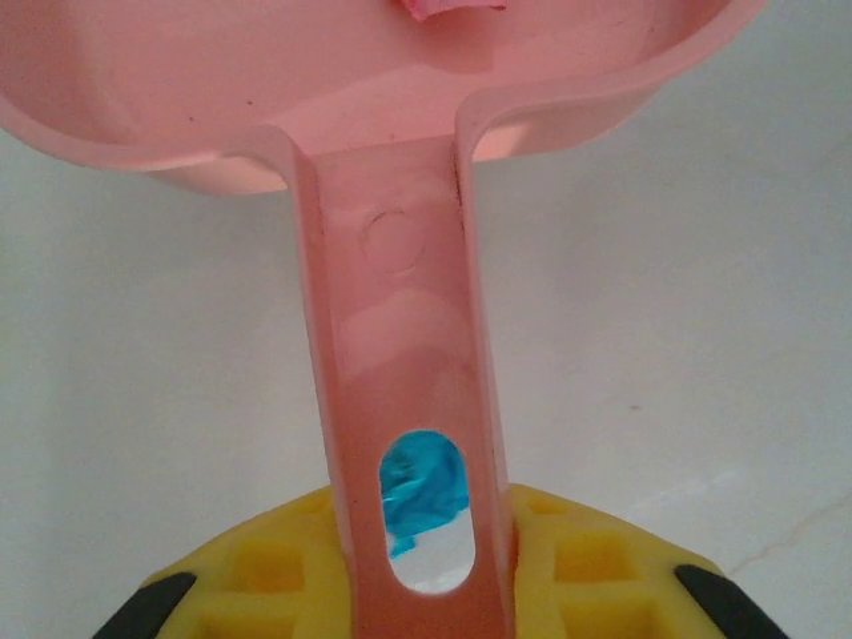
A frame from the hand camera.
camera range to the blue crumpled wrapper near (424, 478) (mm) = 190
